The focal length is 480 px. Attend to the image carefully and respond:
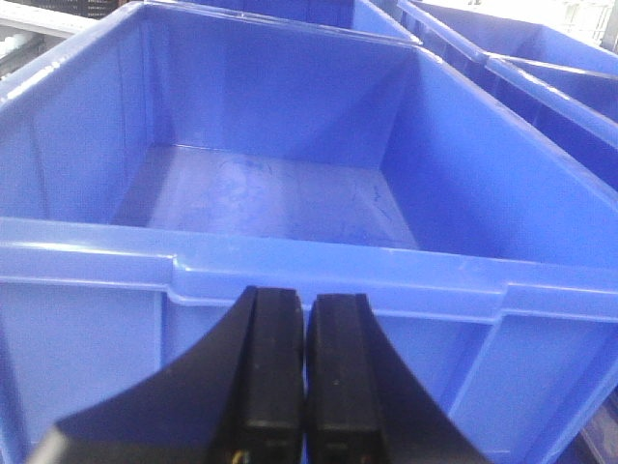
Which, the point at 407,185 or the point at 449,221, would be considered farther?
the point at 407,185

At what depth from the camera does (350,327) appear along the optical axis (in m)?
0.10

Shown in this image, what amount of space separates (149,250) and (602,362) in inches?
8.37

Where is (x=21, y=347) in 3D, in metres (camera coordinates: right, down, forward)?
(-0.112, 0.056, 0.195)

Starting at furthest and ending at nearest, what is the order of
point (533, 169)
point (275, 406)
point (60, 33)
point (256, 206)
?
point (60, 33)
point (256, 206)
point (533, 169)
point (275, 406)

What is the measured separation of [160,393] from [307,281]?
0.10 metres

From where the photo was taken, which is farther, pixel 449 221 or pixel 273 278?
pixel 449 221

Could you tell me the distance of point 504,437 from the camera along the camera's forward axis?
26.1cm

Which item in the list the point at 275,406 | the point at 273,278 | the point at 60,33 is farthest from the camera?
the point at 60,33

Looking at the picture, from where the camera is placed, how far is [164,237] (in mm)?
176

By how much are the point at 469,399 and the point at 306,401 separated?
7.30 inches

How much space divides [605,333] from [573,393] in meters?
0.05

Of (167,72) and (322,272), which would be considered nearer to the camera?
(322,272)

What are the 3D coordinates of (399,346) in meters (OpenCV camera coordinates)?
(0.043, 0.058, 0.205)

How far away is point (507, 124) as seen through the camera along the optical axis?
1.216 ft

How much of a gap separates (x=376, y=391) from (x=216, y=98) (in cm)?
55.3

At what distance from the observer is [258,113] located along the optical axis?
607 millimetres

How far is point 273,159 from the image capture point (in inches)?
24.97

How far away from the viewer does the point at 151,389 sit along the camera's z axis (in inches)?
2.82

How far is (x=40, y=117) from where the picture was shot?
28.1cm

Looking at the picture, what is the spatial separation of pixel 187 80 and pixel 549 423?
501 millimetres

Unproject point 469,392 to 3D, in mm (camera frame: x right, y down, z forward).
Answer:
(83, 88, 231)

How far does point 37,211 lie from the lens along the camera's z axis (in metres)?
0.29
